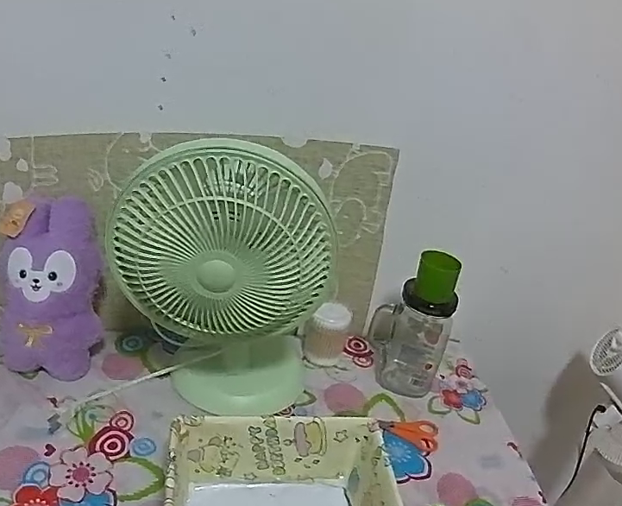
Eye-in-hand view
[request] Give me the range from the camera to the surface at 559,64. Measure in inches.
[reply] Approximately 26.6 inches
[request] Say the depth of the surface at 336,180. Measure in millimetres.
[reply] Approximately 694 millimetres
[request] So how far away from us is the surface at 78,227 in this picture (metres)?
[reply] Approximately 0.601 metres
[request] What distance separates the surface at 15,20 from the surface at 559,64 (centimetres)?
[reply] Approximately 70.7 centimetres
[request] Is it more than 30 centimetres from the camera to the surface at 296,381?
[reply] Yes
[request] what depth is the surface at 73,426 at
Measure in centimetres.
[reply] Approximately 53.9 centimetres
